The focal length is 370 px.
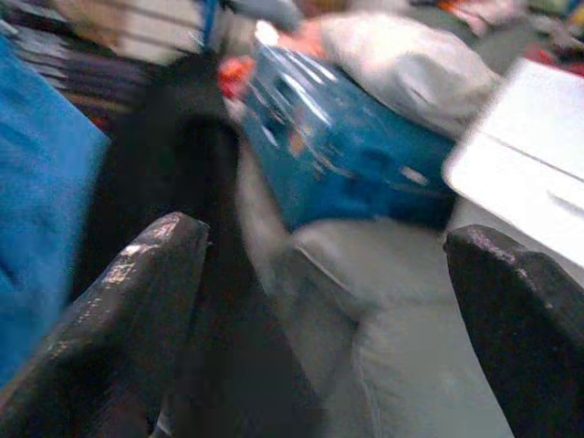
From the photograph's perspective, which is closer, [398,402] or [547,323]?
[547,323]

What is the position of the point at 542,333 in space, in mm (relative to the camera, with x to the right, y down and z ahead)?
(44, 21, 64)

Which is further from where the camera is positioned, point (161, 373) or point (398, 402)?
point (398, 402)

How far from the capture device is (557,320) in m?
0.06

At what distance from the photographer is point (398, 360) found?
443mm

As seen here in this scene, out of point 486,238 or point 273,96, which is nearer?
point 486,238

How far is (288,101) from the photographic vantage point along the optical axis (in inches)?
31.22

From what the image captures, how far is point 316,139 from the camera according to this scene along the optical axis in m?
0.67

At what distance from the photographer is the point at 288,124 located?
78.4 centimetres

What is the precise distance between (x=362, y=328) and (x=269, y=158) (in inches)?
19.08

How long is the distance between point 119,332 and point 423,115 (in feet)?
2.38

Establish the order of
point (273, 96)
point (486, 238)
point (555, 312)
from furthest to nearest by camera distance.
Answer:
1. point (273, 96)
2. point (486, 238)
3. point (555, 312)

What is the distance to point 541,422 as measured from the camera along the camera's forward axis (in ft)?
0.22

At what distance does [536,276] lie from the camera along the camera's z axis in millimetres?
69

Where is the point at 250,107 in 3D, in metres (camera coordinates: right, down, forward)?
(-0.111, -0.295, 1.016)

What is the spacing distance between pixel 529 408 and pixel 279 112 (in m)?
0.81

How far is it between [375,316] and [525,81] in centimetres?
38.4

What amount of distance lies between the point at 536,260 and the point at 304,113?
2.223 feet

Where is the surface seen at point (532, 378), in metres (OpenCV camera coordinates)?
(0.045, 0.030, 0.068)

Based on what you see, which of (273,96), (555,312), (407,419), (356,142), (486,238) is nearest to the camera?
(555,312)

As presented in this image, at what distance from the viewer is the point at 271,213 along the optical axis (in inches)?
30.94

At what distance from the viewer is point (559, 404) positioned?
0.06 meters

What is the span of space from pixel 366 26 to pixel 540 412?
102.6 centimetres
